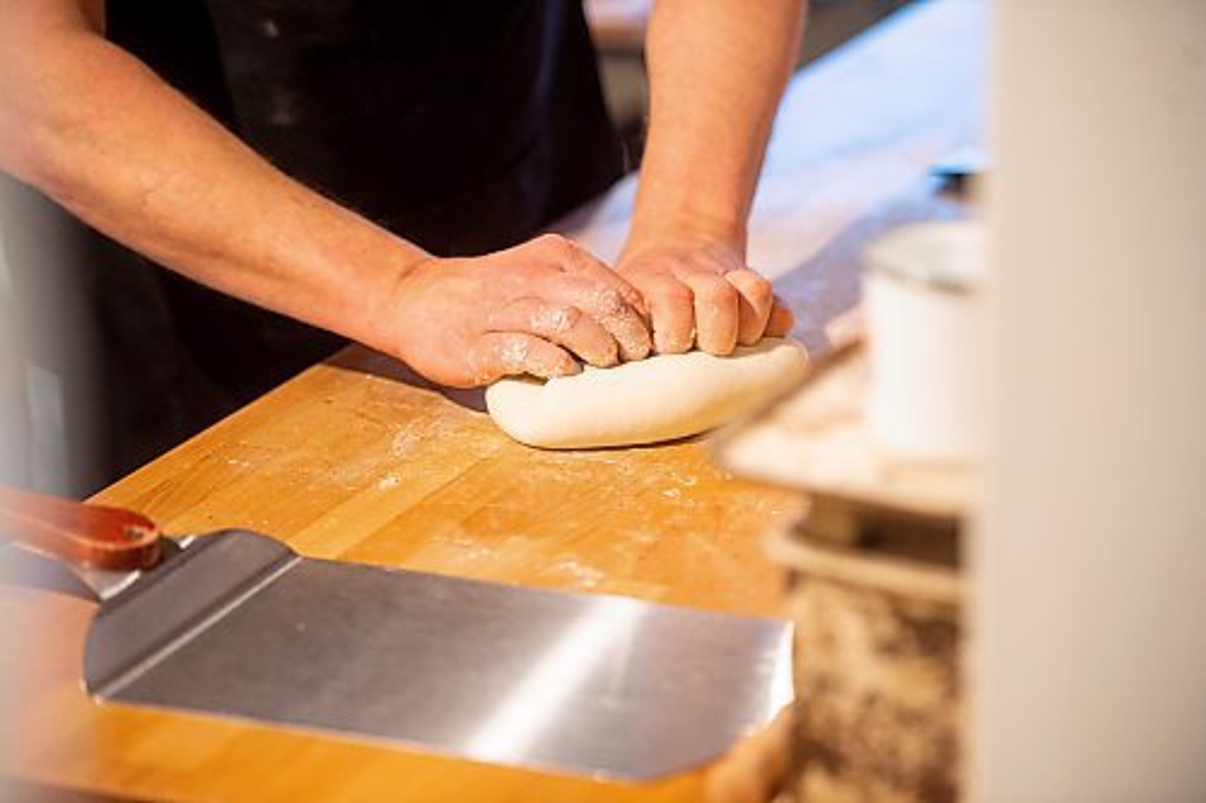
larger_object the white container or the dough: the dough
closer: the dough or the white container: the white container
